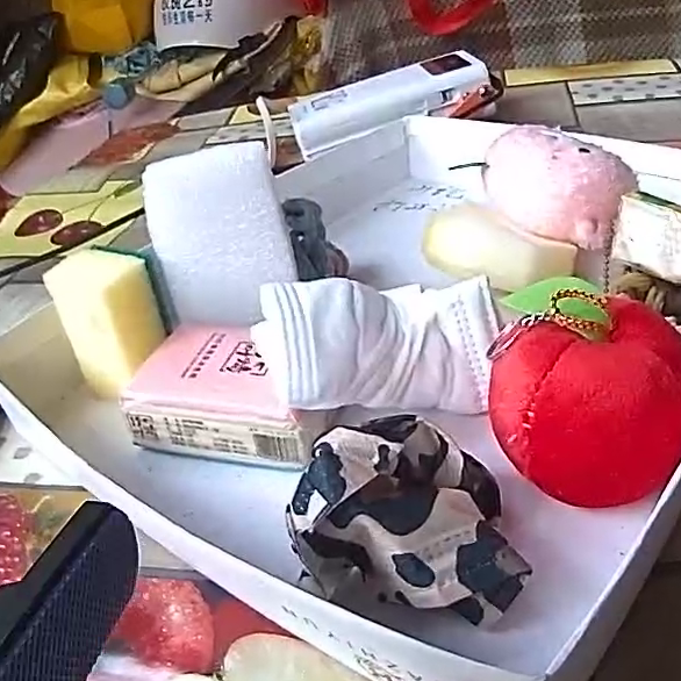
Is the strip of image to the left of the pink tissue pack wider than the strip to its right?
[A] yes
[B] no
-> [B] no
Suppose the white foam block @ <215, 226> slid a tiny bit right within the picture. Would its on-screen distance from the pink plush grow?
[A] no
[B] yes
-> [A] no
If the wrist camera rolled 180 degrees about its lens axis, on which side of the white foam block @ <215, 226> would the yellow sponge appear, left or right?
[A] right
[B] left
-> [A] right
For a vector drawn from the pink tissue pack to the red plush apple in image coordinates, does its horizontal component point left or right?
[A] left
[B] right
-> [B] right
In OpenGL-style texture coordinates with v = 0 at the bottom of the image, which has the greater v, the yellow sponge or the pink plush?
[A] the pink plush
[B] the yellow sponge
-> [A] the pink plush
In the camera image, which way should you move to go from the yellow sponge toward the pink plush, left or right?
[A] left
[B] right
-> [B] right
